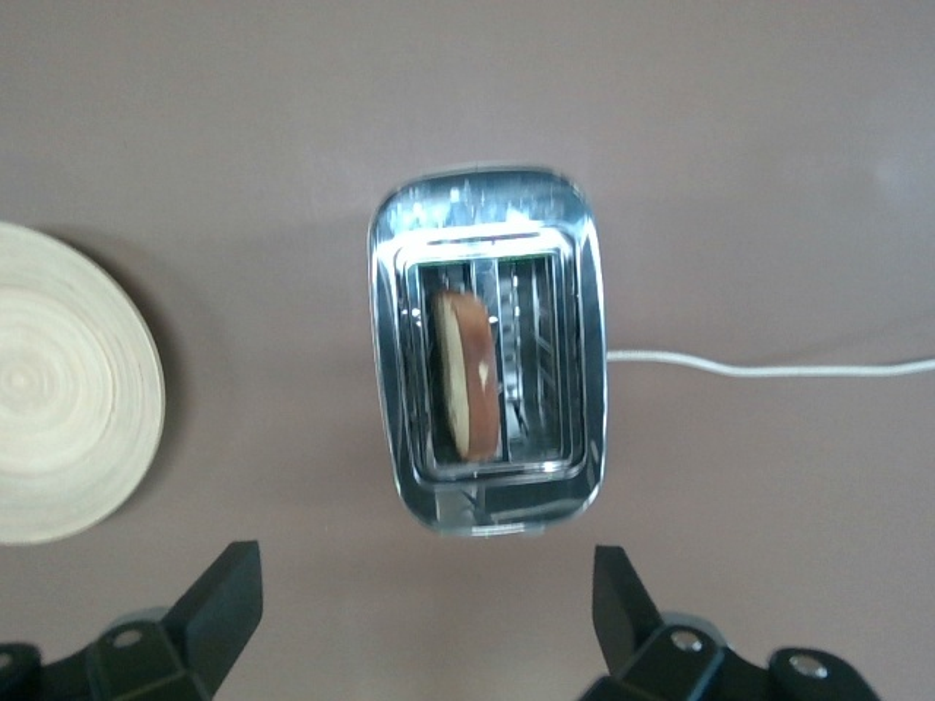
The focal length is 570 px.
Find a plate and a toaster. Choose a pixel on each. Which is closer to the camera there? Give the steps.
Plate: pixel (59, 386), depth ≈ 55.0 cm
Toaster: pixel (482, 219), depth ≈ 36.1 cm
Compare the depths: 36.1 < 55.0
Answer: toaster
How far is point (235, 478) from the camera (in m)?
0.577
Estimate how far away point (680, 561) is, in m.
0.605
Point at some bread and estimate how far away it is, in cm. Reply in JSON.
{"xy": [471, 373], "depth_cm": 32.2}
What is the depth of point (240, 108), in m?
0.518
